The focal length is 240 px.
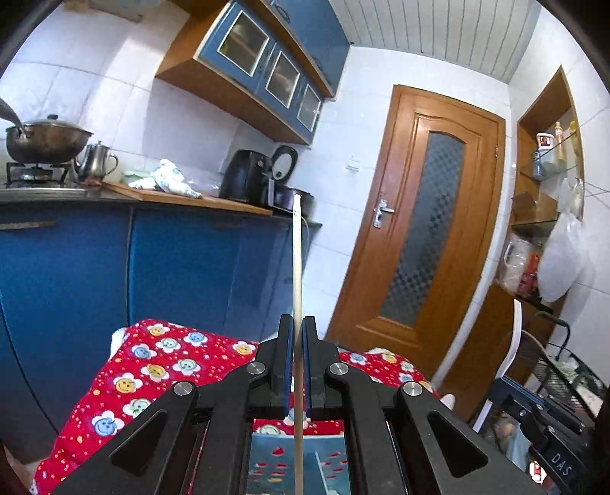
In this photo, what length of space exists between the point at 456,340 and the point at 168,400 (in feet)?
5.53

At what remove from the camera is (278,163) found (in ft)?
4.71

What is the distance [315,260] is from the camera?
1620 millimetres

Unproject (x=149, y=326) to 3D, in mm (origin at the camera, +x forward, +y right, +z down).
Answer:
(350, -270, 118)

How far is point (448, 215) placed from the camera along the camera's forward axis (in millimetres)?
1238

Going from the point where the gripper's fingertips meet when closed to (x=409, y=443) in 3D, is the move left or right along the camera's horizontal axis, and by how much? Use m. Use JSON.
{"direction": "right", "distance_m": 0.033}

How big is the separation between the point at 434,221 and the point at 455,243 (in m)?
0.20

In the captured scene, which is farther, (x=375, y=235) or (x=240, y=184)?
(x=375, y=235)

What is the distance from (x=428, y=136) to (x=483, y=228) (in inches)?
27.21

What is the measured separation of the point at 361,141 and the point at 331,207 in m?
0.51

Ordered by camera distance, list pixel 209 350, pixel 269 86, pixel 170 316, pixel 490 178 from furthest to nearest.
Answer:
pixel 490 178
pixel 269 86
pixel 170 316
pixel 209 350

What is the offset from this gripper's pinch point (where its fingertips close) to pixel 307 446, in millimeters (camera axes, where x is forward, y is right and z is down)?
(11, 6, 110)

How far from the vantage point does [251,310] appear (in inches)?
45.64

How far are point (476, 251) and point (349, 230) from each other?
86.2 cm

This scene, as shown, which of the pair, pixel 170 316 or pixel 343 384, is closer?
pixel 343 384

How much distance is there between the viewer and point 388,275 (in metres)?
1.42

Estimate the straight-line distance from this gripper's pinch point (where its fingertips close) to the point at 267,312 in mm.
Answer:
1241

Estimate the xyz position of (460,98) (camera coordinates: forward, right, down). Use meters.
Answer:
(1.072, 1.139, -1.159)

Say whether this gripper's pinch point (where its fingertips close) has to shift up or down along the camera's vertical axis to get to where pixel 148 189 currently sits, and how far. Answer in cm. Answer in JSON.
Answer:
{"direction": "up", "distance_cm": 24.0}

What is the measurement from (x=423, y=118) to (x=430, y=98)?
20.7 centimetres

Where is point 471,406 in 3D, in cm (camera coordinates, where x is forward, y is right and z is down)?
(78.8, 87.3, 74.4)

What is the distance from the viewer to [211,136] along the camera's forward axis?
1117mm

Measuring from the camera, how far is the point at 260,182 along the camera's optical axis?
1.15 metres

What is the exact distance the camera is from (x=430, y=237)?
129.8 cm

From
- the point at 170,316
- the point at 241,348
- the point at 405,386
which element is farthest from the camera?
the point at 170,316

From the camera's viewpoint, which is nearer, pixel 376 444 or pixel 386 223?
pixel 376 444

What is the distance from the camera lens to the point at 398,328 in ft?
4.64
